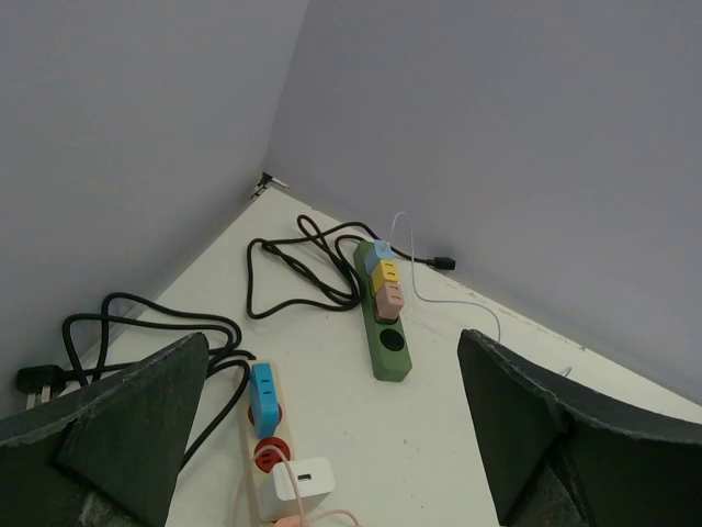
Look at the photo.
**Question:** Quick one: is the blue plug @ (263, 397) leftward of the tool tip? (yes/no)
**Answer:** yes

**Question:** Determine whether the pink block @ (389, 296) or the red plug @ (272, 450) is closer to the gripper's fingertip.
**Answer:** red plug

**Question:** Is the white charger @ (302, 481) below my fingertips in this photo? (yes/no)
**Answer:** yes

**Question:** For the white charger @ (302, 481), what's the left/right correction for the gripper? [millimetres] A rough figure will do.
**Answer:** 40 to the left

